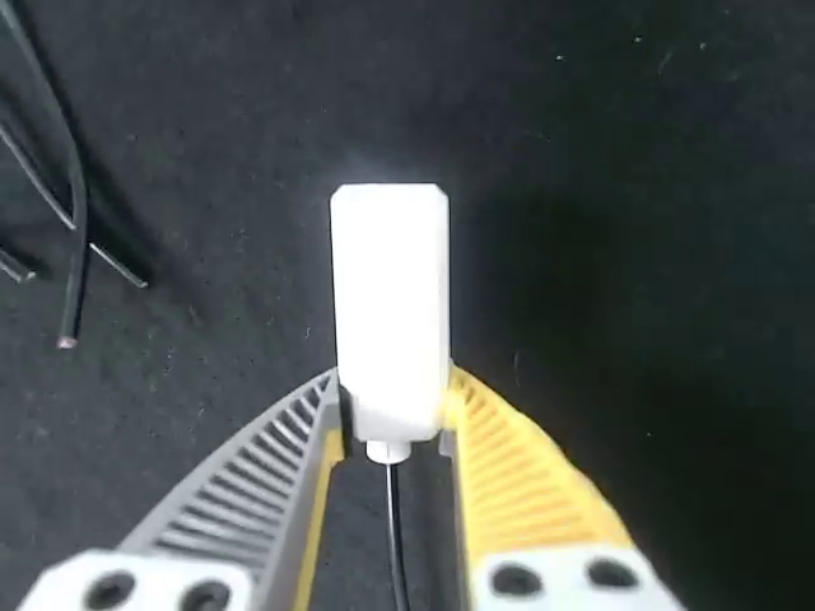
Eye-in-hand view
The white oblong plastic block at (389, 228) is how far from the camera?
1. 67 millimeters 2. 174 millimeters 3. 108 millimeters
3.
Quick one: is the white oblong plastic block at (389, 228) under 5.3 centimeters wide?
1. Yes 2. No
1.
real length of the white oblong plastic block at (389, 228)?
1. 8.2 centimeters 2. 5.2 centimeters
2.
